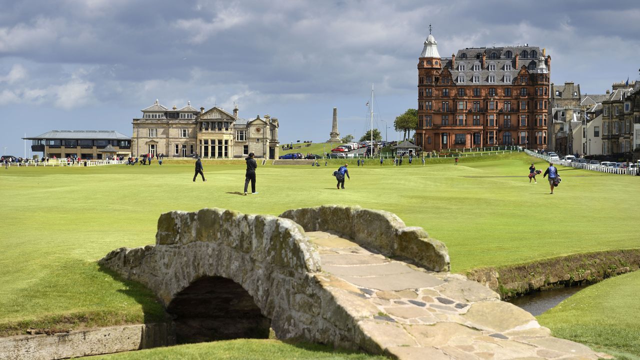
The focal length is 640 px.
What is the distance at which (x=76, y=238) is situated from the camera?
22625 millimetres

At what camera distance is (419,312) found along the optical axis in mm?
10922

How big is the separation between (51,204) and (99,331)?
23.8m

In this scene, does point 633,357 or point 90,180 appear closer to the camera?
point 633,357

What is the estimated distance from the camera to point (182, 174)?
61.3 m

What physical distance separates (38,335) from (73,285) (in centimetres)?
254

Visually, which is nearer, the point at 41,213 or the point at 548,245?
the point at 548,245

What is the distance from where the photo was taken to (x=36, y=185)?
5256 cm

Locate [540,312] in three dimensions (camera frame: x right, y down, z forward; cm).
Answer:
(592, 356, 1711)

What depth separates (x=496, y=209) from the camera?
36.5m

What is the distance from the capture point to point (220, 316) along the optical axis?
18.4 metres

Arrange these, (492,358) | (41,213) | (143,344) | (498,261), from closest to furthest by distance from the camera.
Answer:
(492,358), (143,344), (498,261), (41,213)

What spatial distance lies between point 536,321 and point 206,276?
317 inches

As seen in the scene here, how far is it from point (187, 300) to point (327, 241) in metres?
4.65

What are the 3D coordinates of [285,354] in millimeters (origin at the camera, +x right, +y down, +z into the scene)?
(-570, 2900, 10617)

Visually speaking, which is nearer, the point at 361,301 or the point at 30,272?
the point at 361,301

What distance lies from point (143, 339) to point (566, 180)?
5280 cm

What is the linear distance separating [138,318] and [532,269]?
11541 mm

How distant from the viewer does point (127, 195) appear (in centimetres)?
4109

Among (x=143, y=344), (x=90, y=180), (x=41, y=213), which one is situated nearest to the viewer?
(x=143, y=344)

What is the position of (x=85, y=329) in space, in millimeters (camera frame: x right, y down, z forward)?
(-5624, 3588, 15281)

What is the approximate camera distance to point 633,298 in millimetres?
14695

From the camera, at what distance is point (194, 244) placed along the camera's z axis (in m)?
16.1
